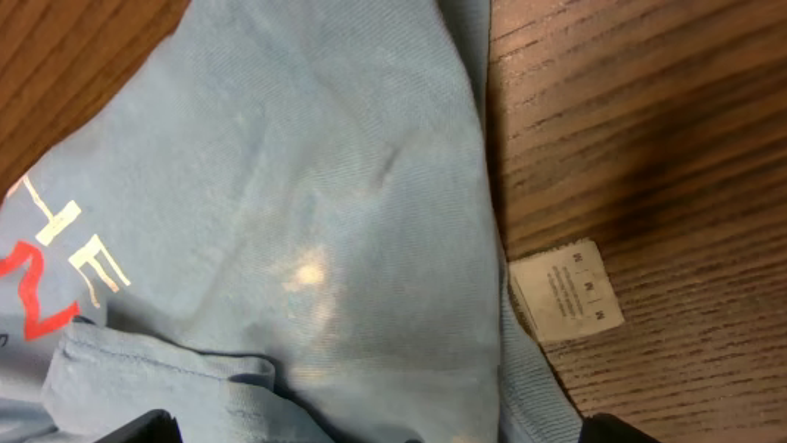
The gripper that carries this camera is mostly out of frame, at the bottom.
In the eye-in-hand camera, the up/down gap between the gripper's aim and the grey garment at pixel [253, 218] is 1.9 cm up.
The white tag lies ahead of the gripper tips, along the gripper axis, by 4.7 cm.
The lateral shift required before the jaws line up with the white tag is 5.1 cm right.
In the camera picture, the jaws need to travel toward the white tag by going up.
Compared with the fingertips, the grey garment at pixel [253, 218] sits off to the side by 4.1 cm left.
